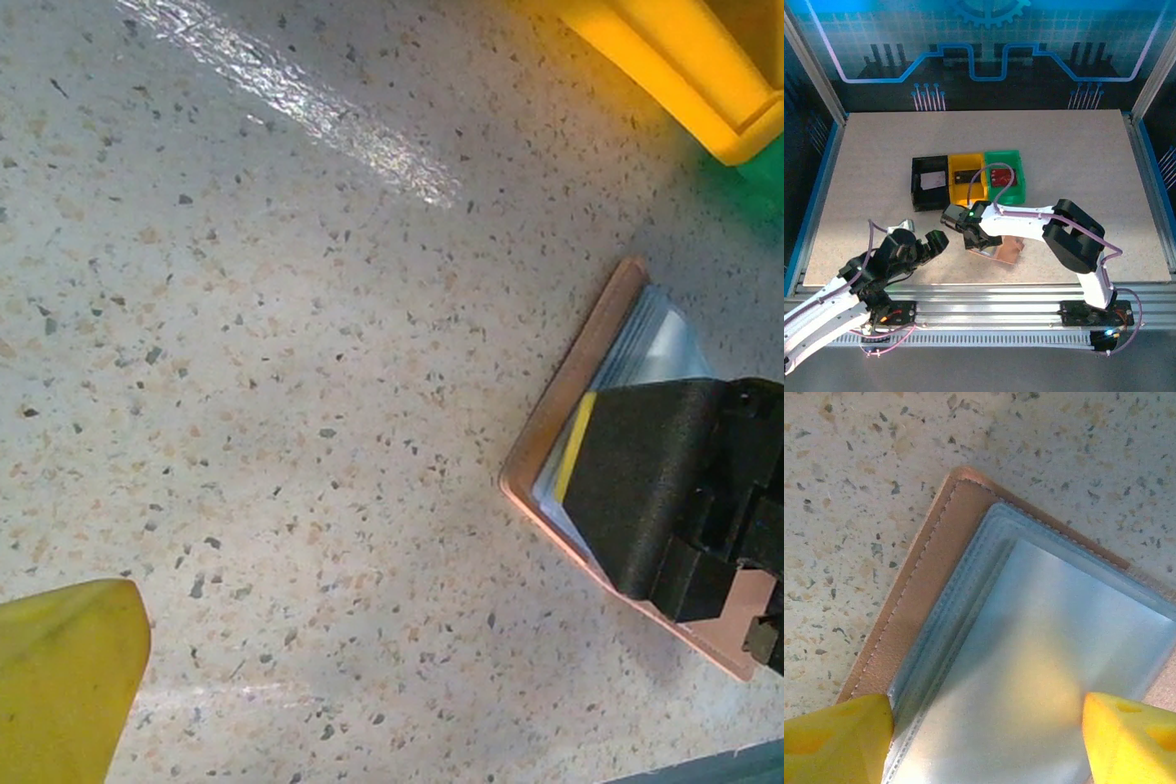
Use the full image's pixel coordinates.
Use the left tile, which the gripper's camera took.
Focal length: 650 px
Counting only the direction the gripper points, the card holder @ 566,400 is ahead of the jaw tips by 5.1 inches.
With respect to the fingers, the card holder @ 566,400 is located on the right.
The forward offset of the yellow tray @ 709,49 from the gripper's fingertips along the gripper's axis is 6.6 inches.
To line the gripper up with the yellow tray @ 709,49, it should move 3.0 inches to the right and 2.9 inches up.
